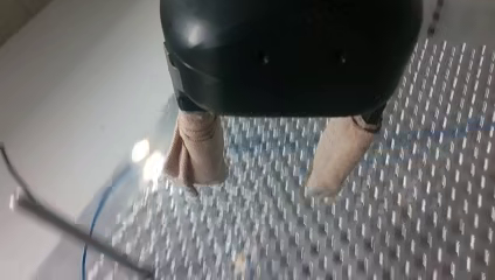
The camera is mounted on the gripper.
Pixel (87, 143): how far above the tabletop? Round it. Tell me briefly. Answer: Measured up from the tabletop, pixel (87, 143) is at 0 cm.
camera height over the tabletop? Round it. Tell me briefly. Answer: The camera is 30 cm above the tabletop.
